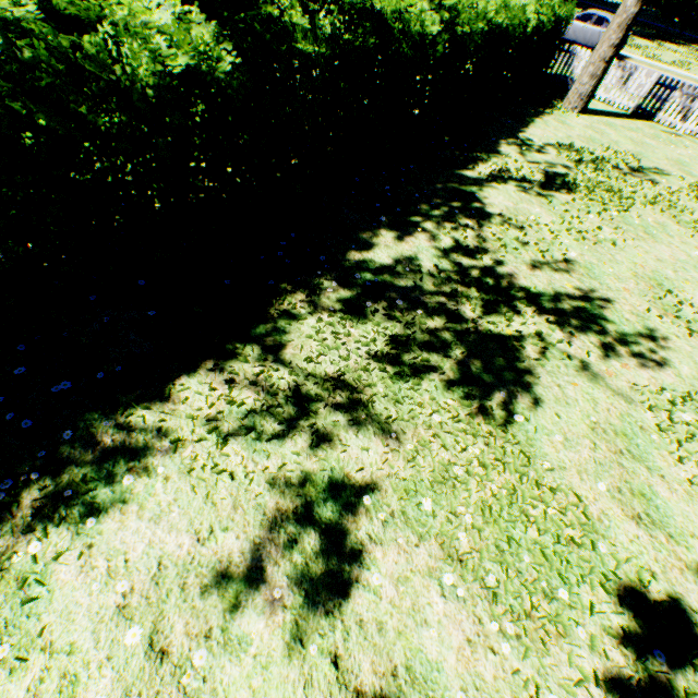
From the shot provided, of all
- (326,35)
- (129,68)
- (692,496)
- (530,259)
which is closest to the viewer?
(129,68)

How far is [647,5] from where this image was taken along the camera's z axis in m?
63.8

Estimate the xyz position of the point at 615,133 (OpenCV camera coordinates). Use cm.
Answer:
(900, -727, 1177)

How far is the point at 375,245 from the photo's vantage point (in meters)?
5.68

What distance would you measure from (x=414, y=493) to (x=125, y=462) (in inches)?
104

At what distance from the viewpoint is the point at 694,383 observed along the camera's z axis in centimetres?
495

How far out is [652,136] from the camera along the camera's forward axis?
12.3m

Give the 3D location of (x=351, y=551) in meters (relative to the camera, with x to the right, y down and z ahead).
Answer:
(0.02, 1.72, 2.97)

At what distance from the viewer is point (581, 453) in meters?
3.94

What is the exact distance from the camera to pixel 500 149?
30.0 ft

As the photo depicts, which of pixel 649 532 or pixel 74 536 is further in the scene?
pixel 649 532

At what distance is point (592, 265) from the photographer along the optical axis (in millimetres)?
6418

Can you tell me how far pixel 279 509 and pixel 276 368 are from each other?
1.47m

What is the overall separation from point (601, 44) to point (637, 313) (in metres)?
11.2

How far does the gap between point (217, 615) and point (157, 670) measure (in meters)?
0.44

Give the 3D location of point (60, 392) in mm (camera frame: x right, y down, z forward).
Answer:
(-2801, 418, 3389)

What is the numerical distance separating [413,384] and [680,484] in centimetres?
315

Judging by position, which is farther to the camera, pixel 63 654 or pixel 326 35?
pixel 326 35

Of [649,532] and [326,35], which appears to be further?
[326,35]

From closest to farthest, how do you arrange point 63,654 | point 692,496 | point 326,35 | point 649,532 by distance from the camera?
point 63,654, point 649,532, point 692,496, point 326,35

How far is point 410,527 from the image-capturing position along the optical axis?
3.17 metres

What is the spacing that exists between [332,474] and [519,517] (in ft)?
6.10

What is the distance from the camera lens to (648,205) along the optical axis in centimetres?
852
